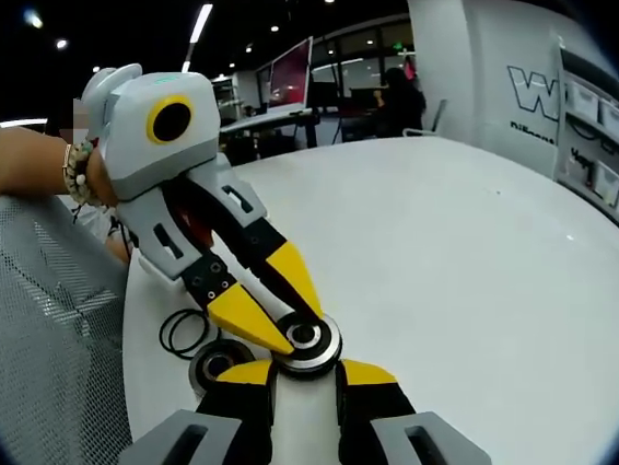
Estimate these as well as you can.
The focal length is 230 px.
> How far apart are the spot at pixel <444, 355> and the wheel @ <312, 341> in real space, point to point (metres)? Roughly is fine.
0.09 metres
> camera to the wheel @ <312, 341> distance pls
In metres, please. Roughly is fine.
0.12 metres
> If I'm looking through this camera, how far away is the spot at pixel <303, 105> (metres)? Roughly is fine.
0.59 metres
> Say which is nearer to the lens: the spot at pixel <355, 208> or the spot at pixel <284, 385>.
The spot at pixel <284, 385>
> distance from camera to the spot at pixel <335, 293> (metres)? Roughly is fine.
0.17 metres
> What's the depth to the spot at pixel <325, 183> (metres)? Roughly is fine.
0.39 metres
> I want to know how far the spot at pixel <318, 307> is from the camera. In metres, please. Roughly is fine.
0.13 metres
